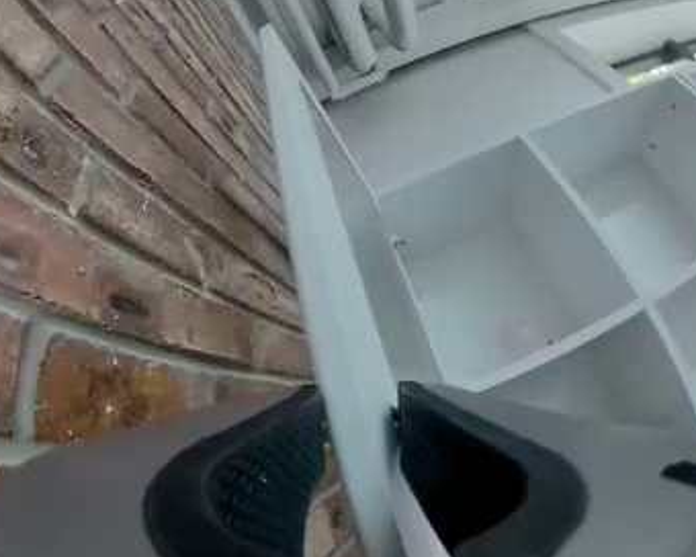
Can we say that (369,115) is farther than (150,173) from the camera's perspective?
Yes

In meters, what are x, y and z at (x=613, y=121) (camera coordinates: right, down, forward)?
(0.520, -0.294, 0.436)

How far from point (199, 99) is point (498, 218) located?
58.8 centimetres

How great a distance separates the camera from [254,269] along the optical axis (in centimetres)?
32.8

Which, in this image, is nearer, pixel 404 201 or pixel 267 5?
pixel 404 201

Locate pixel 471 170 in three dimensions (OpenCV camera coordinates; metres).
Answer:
(0.208, -0.178, 0.472)

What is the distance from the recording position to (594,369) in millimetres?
445

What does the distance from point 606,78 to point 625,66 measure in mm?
799

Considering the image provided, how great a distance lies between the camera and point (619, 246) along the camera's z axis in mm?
519

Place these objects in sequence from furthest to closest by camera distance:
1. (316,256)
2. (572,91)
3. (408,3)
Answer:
(572,91) > (408,3) > (316,256)

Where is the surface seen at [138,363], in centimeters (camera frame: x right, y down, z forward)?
(-11.6, 4.9, 15.3)

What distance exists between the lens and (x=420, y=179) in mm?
465

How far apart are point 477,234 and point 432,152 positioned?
404 mm

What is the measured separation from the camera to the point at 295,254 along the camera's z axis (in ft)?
0.41

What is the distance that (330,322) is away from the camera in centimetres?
11.7

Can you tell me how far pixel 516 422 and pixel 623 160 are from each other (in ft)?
2.77

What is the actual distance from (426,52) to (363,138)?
1.536 ft

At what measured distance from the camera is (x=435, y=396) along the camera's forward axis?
0.10 metres

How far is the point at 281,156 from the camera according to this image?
13.9 centimetres

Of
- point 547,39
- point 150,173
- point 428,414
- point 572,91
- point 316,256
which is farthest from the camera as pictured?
point 547,39

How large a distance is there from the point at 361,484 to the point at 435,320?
52.7 centimetres

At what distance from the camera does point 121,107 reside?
0.19 meters
